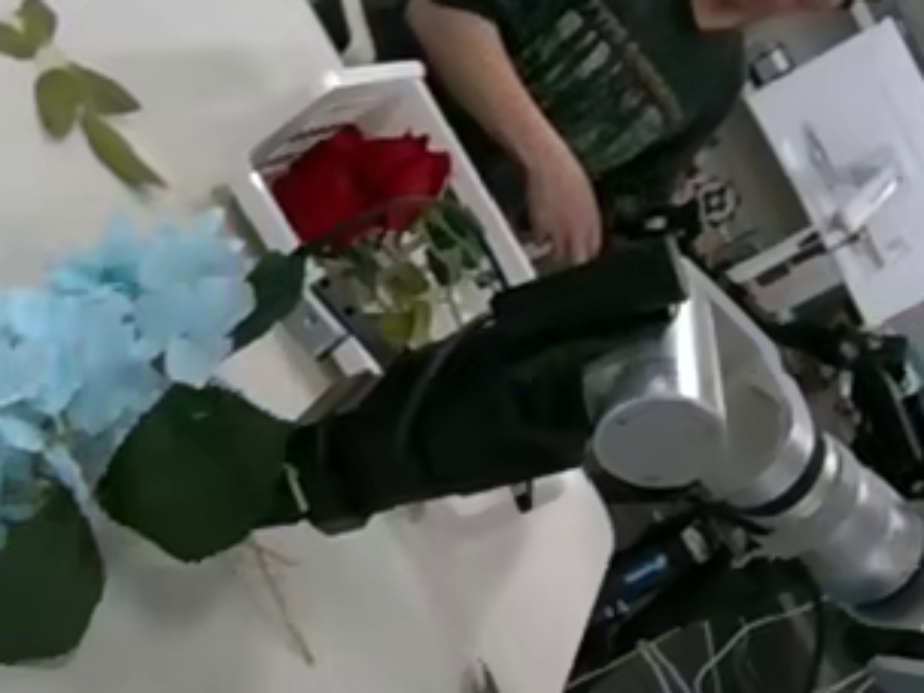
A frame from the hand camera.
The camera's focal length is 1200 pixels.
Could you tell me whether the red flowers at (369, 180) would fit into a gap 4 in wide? Nope.
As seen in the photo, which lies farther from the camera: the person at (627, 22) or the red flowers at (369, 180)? My answer is the person.
